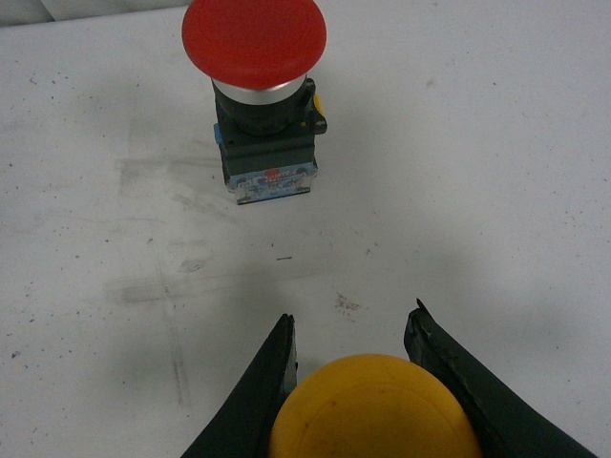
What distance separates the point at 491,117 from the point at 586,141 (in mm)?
47

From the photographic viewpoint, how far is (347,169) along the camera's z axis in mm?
171

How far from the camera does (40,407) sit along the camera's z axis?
0.13 meters

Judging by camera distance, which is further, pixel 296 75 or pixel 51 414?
pixel 51 414

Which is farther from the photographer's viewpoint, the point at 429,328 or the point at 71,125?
the point at 71,125

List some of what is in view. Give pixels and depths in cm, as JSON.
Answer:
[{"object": "red industrial push-button", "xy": [263, 104], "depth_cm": 10.8}]

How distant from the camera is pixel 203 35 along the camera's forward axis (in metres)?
0.10

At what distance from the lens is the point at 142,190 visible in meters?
0.16

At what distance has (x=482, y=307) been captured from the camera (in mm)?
150

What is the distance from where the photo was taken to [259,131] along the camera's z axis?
0.12m

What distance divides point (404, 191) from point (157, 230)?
0.11 meters

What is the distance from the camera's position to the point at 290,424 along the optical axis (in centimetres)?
6.4

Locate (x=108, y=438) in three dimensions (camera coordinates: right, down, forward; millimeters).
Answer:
(-67, 69, 127)

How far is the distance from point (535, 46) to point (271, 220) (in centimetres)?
17.6

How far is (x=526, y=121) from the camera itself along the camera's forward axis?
186mm

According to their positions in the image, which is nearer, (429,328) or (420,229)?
(429,328)

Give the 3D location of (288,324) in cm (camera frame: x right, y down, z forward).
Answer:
(-0.4, 2.2, 9.2)

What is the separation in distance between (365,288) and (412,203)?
44 mm
